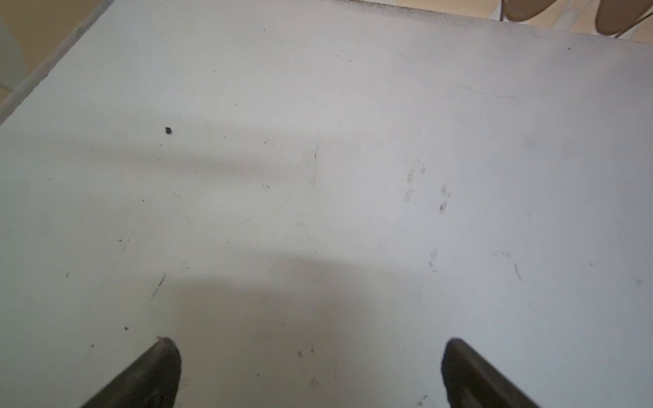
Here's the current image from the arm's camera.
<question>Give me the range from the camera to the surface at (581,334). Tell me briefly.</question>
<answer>Maybe 163 mm.</answer>
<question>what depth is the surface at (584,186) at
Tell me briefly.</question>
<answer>Estimated at 223 mm.</answer>
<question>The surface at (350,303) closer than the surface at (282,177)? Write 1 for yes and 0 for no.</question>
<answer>1</answer>
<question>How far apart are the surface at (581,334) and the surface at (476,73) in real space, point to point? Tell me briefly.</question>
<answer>Looks like 232 mm.</answer>
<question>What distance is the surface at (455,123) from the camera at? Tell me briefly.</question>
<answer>Looks like 241 mm.</answer>
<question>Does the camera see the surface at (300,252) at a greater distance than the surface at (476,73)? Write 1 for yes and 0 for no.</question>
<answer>0</answer>
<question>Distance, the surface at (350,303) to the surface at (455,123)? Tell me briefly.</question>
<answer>My estimate is 178 mm.</answer>
